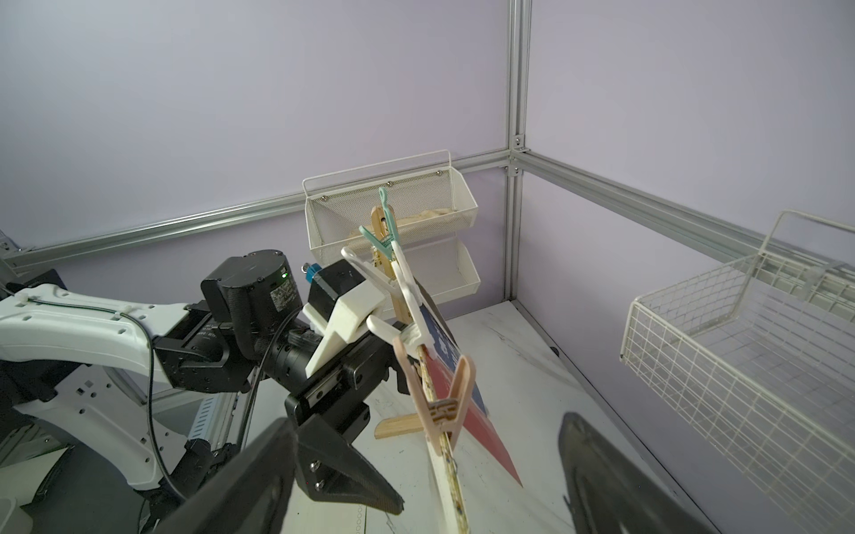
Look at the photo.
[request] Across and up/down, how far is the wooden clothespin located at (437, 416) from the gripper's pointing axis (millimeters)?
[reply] Shift 7 mm right and 47 mm down.
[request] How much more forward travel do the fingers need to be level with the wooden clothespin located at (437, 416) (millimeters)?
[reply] Approximately 41 mm.
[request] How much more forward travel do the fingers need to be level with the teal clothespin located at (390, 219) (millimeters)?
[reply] Approximately 242 mm.
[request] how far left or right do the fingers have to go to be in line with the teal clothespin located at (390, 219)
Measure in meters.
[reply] 0.037 m left or so.
